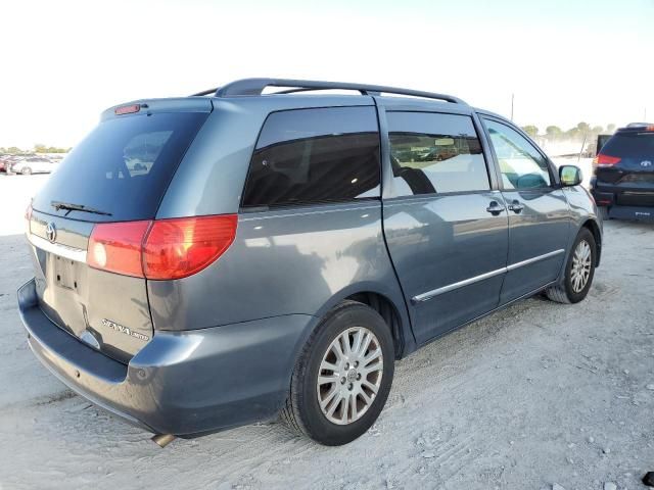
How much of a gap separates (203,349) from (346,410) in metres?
0.91

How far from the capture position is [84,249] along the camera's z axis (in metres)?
2.13

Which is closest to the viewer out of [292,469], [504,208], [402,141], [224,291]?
[224,291]

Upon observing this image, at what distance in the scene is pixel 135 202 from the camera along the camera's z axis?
2021 millimetres

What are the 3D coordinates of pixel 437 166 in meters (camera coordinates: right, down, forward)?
(0.68, -0.48, 3.09)

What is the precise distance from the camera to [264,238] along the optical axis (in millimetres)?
2102

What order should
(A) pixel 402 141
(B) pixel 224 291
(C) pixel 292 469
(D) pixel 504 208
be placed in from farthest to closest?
(D) pixel 504 208 > (A) pixel 402 141 > (C) pixel 292 469 > (B) pixel 224 291

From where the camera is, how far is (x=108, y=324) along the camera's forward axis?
2.15 meters

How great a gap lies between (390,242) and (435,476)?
113 cm

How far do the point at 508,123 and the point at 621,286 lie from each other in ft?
7.90

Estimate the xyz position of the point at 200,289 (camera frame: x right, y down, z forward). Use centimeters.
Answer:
(-49, 17, 195)

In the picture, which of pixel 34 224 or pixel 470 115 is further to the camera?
pixel 470 115

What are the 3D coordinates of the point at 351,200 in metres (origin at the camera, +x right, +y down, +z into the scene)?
(0.12, -0.22, 2.50)

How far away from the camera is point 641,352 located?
11.6ft

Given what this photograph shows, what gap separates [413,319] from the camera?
9.36 feet

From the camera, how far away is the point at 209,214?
6.57 feet

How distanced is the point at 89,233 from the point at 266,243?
0.74 m

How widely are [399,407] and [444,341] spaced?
3.54 ft

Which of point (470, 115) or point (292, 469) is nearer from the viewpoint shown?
point (292, 469)

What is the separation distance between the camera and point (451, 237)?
9.80 feet

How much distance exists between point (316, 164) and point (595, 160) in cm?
761

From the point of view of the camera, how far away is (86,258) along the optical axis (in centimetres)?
213
